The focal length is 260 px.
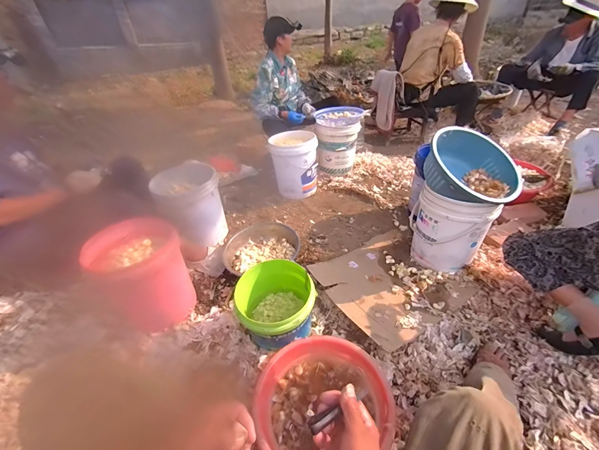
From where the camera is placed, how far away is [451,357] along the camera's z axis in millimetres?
881

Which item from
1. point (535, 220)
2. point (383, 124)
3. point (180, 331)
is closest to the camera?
point (180, 331)

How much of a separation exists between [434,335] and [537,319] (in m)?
0.426

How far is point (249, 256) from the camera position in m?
1.380

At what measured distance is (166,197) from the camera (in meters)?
1.333

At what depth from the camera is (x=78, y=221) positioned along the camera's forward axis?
4.638 ft

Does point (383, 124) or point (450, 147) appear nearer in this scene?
point (450, 147)

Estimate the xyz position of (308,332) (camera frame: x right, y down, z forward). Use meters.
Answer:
(0.033, 0.398, 0.980)

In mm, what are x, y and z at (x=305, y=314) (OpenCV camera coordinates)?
(18, 284, 834)

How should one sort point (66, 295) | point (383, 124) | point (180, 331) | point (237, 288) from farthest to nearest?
point (383, 124), point (66, 295), point (180, 331), point (237, 288)

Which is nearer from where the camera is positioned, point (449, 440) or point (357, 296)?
point (449, 440)

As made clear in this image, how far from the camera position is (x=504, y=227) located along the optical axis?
1.451 metres

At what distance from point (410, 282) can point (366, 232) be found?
432mm

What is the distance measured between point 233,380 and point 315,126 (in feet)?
5.598

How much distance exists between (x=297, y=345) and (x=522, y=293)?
0.912m

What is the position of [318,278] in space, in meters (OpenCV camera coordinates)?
(0.085, 0.241, 1.181)

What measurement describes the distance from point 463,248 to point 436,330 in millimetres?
371

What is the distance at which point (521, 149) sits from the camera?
6.628ft

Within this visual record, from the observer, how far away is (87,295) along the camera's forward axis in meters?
1.234

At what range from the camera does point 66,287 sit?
132.0cm

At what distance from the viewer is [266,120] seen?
2.146 metres

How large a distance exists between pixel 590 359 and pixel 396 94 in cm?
215.9

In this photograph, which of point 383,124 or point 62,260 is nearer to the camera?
point 62,260
